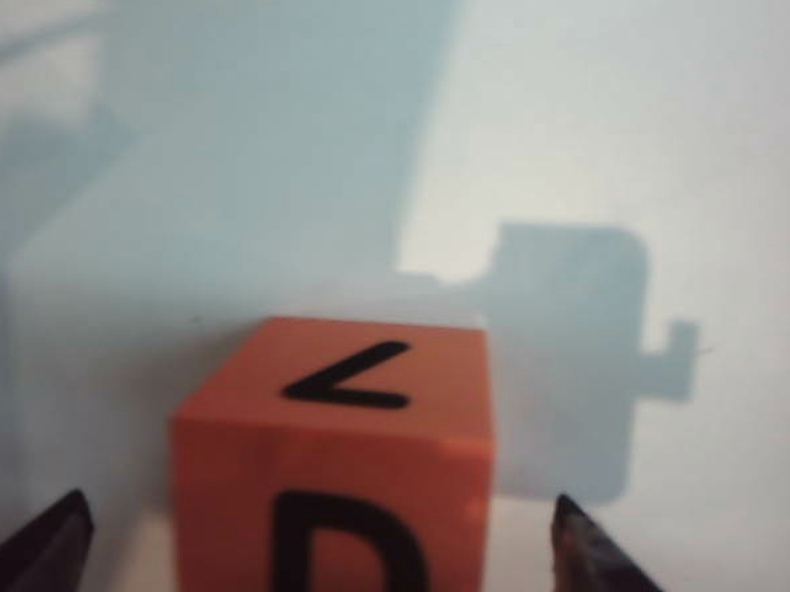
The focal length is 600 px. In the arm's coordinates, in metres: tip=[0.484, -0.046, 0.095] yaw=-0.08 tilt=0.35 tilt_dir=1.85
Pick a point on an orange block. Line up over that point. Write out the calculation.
Orange block: at (339, 459)
Spot straight below the gripper: (316, 516)
Error right in the image ≈ 0.004 m
Error up in the image ≈ 0.011 m
Image right, in the arm's axes = (cos(yaw), sin(yaw)) = (cos(-0.08), sin(-0.08)) = (0.997, -0.080)
Image up, in the arm's axes = (-sin(yaw), cos(yaw)) = (0.080, 0.997)
Move = error right × image right + error up × image up = 0.004 × (0.997, -0.080) + 0.011 × (0.080, 0.997) = (0.005, 0.011) m
New position = tip + move = (0.484, -0.046) + (0.005, 0.011) = (0.489, -0.035) m
Length of the move = √(0.005² + 0.011²) = 0.012 m
Lined up already (within 0.02 m)? 0.012 < 0.02, so yes
